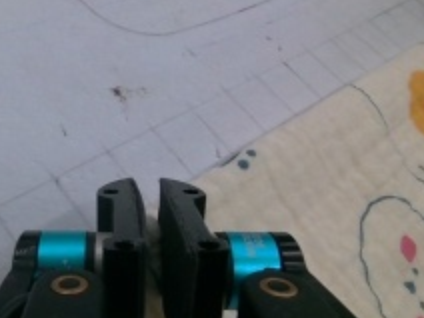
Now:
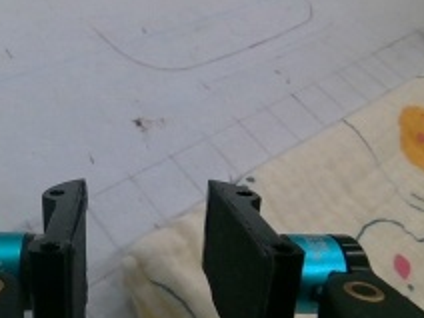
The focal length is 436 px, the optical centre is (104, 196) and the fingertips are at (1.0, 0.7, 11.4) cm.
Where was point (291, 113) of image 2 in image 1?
[283, 82]
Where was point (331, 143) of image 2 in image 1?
[339, 108]
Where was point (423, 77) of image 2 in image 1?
out of view
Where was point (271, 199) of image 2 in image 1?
[272, 175]
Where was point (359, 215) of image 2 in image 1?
[365, 190]
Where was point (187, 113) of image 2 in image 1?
[170, 81]
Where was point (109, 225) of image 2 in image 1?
[82, 204]
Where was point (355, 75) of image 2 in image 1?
[350, 42]
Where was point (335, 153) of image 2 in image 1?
[344, 120]
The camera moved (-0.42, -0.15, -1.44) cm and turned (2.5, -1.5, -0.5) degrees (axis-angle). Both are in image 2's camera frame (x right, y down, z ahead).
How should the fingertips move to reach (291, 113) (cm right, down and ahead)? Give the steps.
Match in image 1: (283, 82)
Lens distortion: small
Without the rotation = (283, 82) rotated by (-2.5, 1.5, 0.5) degrees = (295, 103)
Shift in y = 103 − 113 = -10 px
Pixels from centre = 103 − 196 = -93 px
Depth = (focal length × move down − pixels from centre × move ahead) ÷ shift = (436 × (-0.15) − (-93) × (-1.44)) ÷ (-10) = (-65.4 − 133.92) ÷ (-10) = -199.32 ÷ (-10) = 19.9 cm
Right of the camera = (x − centre x) × depth ÷ focal length = (291 − 104) × 19.9 ÷ 436 = 8.5 cm
Down from the camera = (y − centre y) × depth ÷ focal length = (113 − 196) × 19.9 ÷ 436 = -3.8 cm
From the fingertips = (right, down, depth) − fingertips = (8.5, -3.8, 19.9) − (1.0, 0.7, 11.4) = (7.5, -4.5, 8.5) cm
Between the fingers? no
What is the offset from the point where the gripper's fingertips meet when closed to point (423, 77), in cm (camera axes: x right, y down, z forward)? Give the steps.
Match in image 1: out of view, so can't triangulate
Estimated depth ≈ 20.6 cm
Right of the camera = (x − centre x) × depth ÷ focal length = (423 − 104) × 20.6 ÷ 436 = 15.1 cm
Down from the camera = (y − centre y) × depth ÷ focal length = (77 − 196) × 20.6 ÷ 436 = -5.6 cm
From the fingertips = (right, down, depth) − fingertips = (15.1, -5.6, 20.6) − (1.0, 0.7, 11.4) = (14.1, -6.3, 9.2) cm
Between the fingers? no
